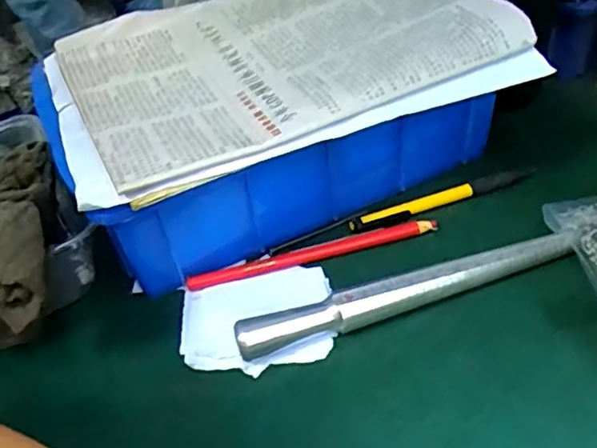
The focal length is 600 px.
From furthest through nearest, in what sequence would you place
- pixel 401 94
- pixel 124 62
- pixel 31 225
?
pixel 124 62, pixel 401 94, pixel 31 225

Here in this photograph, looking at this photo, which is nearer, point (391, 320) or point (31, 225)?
point (31, 225)

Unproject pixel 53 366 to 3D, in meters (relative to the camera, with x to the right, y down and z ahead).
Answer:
(-0.146, 0.084, 0.356)

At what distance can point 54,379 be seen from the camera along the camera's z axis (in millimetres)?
348

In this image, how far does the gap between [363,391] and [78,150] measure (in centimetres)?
21.2

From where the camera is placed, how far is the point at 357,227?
398 millimetres

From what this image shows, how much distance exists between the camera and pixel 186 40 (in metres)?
0.421

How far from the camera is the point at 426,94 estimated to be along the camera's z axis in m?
0.351

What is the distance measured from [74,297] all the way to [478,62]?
294 millimetres

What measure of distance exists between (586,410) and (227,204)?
0.220 meters

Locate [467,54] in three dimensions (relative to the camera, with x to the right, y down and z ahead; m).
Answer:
(0.102, -0.102, 0.360)

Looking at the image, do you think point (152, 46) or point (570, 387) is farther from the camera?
point (152, 46)

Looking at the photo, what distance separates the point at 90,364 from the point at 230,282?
0.095m

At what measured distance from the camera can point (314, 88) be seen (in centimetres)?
35.3

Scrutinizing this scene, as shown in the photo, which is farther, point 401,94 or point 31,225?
point 401,94

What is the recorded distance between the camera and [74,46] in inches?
16.41

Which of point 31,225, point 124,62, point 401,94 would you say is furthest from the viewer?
point 124,62

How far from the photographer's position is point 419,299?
345 millimetres

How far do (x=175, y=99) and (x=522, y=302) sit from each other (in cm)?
24.2

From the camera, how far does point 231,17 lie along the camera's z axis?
17.07 inches

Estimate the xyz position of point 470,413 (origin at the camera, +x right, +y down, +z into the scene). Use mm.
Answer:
(88, 97, 306)

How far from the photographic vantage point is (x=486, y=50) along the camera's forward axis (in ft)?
1.192

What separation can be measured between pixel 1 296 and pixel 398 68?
25.0cm
